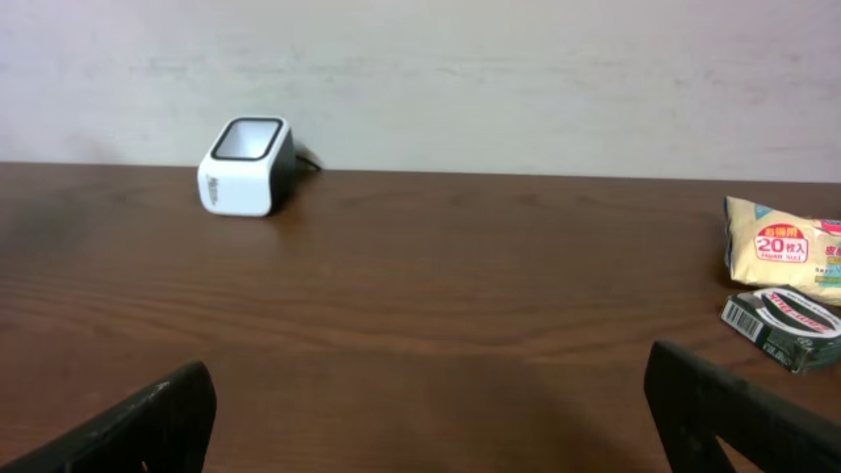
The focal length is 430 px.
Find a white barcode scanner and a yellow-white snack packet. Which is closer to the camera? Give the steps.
White barcode scanner: pixel (246, 168), depth ≈ 48.3 cm
Yellow-white snack packet: pixel (783, 247), depth ≈ 36.7 cm
Comparison: 36.7 < 48.3
Closer: yellow-white snack packet
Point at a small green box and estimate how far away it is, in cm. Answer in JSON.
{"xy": [790, 326], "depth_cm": 31.2}
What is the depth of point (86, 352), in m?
0.324
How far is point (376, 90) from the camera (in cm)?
57.3
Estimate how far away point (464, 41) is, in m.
0.534
